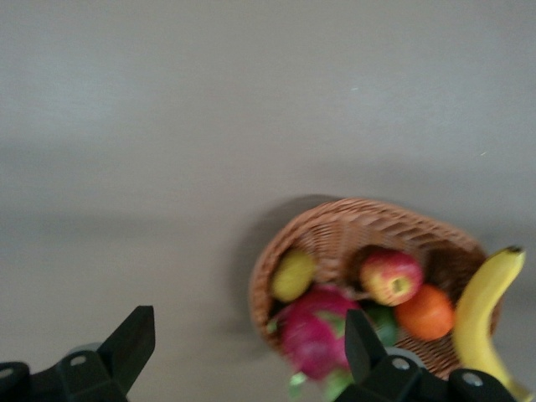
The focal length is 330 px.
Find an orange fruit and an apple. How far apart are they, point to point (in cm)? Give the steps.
Orange fruit: at (425, 316), depth: about 40.7 cm
Apple: at (391, 275), depth: about 39.9 cm
Difference across the image: about 7.0 cm
Depth difference = 40.7 - 39.9 = 0.8 cm
Distance = sqrt(difference across the image^2 + depth difference^2) = sqrt(7.0^2 + 0.8^2) = 7.0 cm
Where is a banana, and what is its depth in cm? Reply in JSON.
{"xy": [499, 270], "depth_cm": 38.7}
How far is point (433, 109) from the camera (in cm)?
42.9
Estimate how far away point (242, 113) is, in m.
0.41
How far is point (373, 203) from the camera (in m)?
0.38
